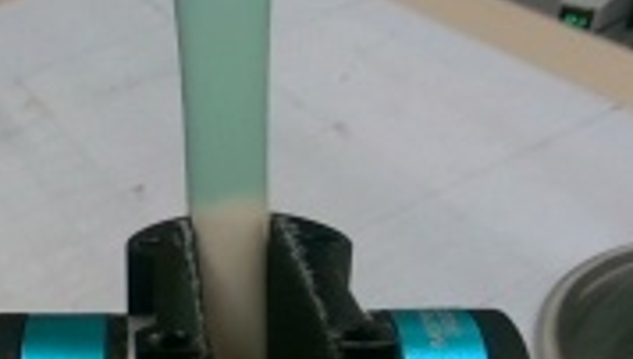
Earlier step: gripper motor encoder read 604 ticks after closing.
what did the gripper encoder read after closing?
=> 604 ticks
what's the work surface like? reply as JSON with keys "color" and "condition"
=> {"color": "whitish grey", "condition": "scuffed, with a few dark marks"}
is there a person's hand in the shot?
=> No, there's no hand in view.
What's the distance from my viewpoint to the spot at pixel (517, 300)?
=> 33.7 centimetres
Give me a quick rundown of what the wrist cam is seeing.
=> A long flat strip, pale green on top and beige at the lower end, runs down the middle between black gripper parts. Dark cylinders with bright blue bands sit at the bottom left and right. Behind is a pale, marked surface, with part of a round grey object at the right edge.
